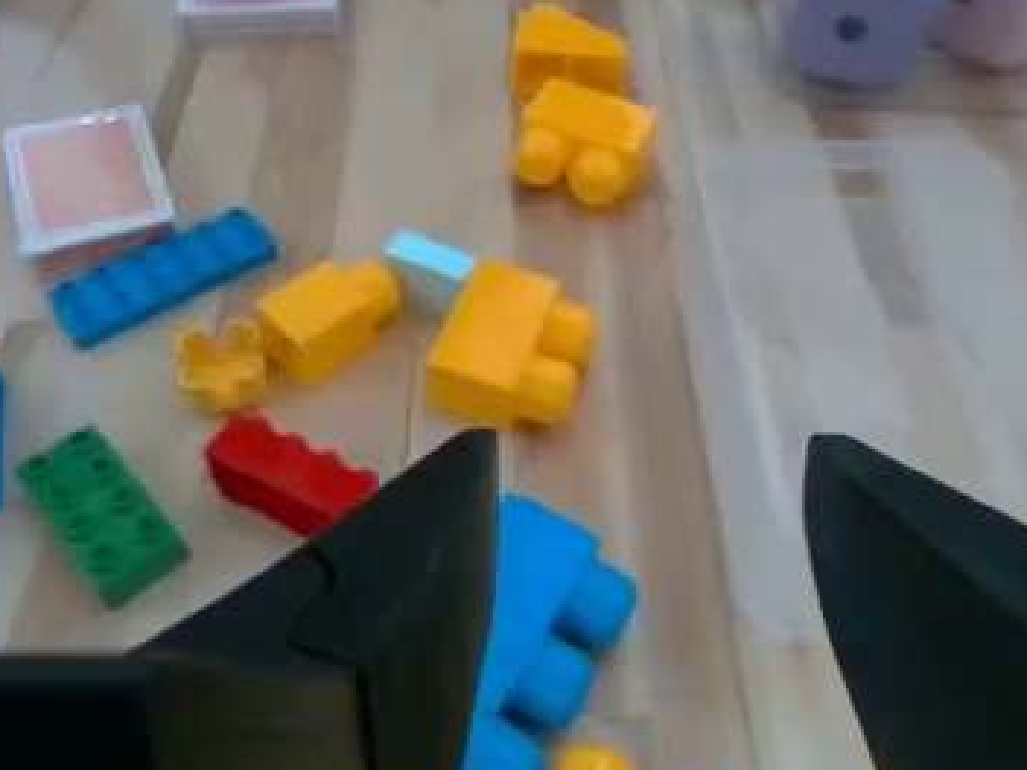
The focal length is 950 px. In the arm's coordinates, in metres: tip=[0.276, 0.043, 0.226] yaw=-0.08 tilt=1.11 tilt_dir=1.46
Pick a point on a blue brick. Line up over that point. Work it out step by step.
Blue brick: at (541, 628)
Spot straight below the gripper: below the image
Error right in the image ≈ -0.002 m
Error up in the image ≈ 0.076 m
Image right, in the arm's axes = (cos(yaw), sin(yaw)) = (cos(-0.08), sin(-0.08)) = (0.997, -0.080)
Image up, in the arm's axes = (-sin(yaw), cos(yaw)) = (0.080, 0.997)
Move = error right × image right + error up × image up = -0.002 × (0.997, -0.080) + 0.076 × (0.080, 0.997) = (0.004, 0.076) m
Goal = tip + move = (0.276, 0.043) + (0.004, 0.076) = (0.280, 0.119) m
Length of the move = √(0.004² + 0.076²) = 0.076 m
Lined up already (within 0.02 m)? 0.076 ≥ 0.02, so no
